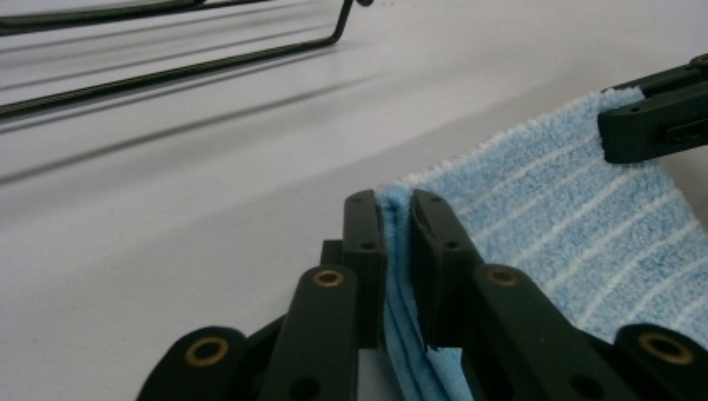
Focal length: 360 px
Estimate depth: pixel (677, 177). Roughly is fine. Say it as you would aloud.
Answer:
Two hundred thirteen millimetres.
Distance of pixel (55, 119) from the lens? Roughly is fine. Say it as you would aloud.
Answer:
One hundred thirty-two millimetres.
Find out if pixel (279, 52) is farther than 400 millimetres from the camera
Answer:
No.
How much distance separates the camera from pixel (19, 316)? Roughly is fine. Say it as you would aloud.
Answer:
One hundred four millimetres.
